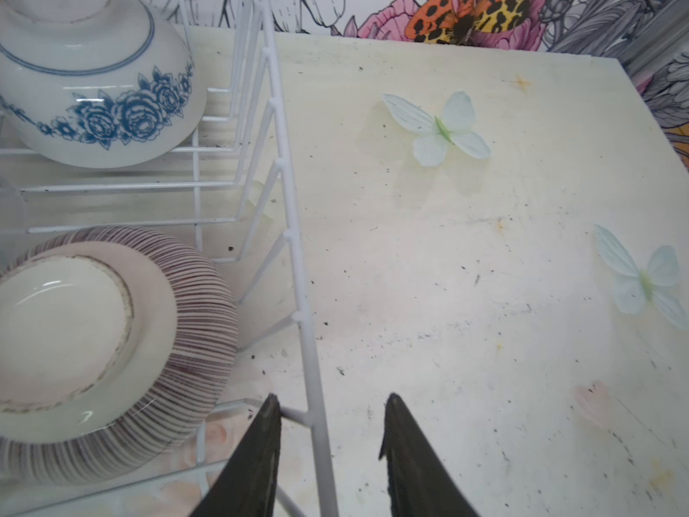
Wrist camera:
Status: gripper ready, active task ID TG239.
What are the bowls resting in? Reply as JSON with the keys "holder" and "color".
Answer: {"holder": "wire rack", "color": "white"}
How far are the surface at (637, 468) and the surface at (158, 107) from each other (cm)?
Answer: Best guess: 40.1 cm.
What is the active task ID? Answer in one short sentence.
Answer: The active task ID is TG239.
Next, the distance between the surface at (324, 119) and the blue-and-white floral bowl at (93, 102). Give it in cm.
Answer: About 16.6 cm.
What's the distance to the surface at (261, 352) from the camera position (cm)?
Answer: Approximately 18.7 cm.
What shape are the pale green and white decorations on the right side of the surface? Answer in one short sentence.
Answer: They are shaped like butterflies.
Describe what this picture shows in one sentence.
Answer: A dark two-fingered gripper reaches over a pale, speckled surface beside a rack holding upturned bowls, with colorful floral patterns along the back.
